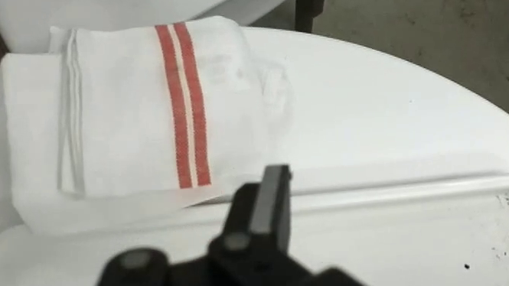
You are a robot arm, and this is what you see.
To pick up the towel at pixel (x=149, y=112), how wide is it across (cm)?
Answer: 21.1 centimeters
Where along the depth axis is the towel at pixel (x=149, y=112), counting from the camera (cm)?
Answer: 43.0 centimeters
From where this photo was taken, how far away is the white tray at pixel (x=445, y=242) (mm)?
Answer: 488 millimeters
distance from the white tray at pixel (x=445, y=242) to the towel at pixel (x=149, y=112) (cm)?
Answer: 27.0 centimeters
